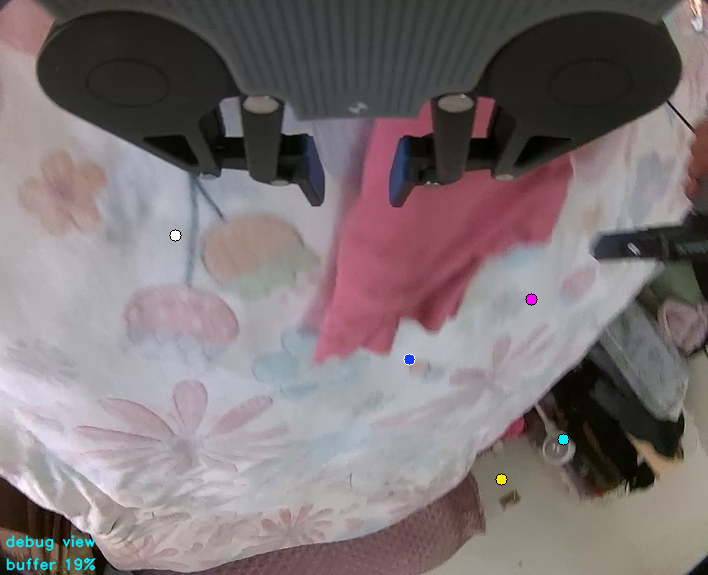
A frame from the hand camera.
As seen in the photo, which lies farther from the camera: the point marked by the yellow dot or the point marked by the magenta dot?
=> The point marked by the yellow dot
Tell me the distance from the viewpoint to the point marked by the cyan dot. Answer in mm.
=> 1681 millimeters
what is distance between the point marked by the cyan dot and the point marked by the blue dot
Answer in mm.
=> 2014 millimeters
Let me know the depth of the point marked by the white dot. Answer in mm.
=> 209 millimeters
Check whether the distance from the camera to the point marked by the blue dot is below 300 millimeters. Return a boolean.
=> False
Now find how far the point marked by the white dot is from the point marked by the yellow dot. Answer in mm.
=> 2459 millimeters
